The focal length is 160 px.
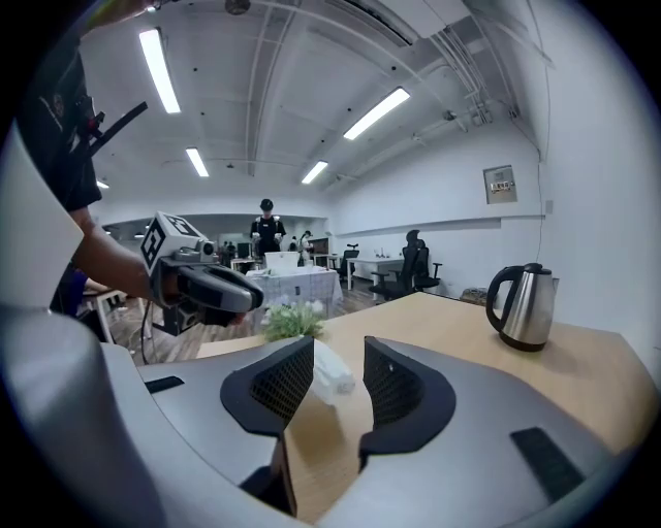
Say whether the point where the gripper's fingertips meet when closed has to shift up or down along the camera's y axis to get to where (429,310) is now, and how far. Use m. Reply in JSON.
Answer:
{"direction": "down", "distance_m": 0.124}

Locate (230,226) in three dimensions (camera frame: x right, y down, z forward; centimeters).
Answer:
(-332.9, -127.4, 420.5)

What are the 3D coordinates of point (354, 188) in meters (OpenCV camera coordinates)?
(0.458, -2.295, 4.233)

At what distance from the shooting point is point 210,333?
1.623 m

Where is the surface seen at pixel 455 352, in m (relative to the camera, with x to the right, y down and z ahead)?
(0.287, 0.208, 0.305)

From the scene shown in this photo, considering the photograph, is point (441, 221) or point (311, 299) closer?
point (311, 299)

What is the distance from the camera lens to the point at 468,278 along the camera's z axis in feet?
6.871

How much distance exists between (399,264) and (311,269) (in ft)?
6.564

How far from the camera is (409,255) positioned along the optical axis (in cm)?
185.0

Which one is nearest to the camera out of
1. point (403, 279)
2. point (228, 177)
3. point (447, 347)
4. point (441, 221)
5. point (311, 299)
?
point (447, 347)

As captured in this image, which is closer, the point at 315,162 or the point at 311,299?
the point at 311,299

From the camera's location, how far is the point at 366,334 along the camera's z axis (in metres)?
0.442

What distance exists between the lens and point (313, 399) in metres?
0.215

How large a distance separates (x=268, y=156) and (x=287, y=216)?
1961 millimetres

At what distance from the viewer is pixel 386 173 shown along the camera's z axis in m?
3.176

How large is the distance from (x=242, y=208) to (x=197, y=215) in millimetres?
1385

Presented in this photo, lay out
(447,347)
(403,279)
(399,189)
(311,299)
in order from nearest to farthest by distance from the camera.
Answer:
1. (447,347)
2. (311,299)
3. (403,279)
4. (399,189)

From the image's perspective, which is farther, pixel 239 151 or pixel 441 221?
pixel 239 151

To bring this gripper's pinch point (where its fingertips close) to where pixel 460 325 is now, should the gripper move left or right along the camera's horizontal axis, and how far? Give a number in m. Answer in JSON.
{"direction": "right", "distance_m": 0.409}

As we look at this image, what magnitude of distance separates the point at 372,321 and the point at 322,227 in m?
5.456

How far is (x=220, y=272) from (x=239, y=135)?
415.6 cm

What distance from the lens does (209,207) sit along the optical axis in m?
3.689

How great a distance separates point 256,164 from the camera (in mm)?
3585

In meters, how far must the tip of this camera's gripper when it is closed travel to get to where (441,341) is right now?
0.410

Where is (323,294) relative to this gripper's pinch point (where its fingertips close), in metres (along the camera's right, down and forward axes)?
(-0.145, 0.218, 1.457)

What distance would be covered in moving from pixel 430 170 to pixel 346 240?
3.106m

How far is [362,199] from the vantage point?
13.263ft
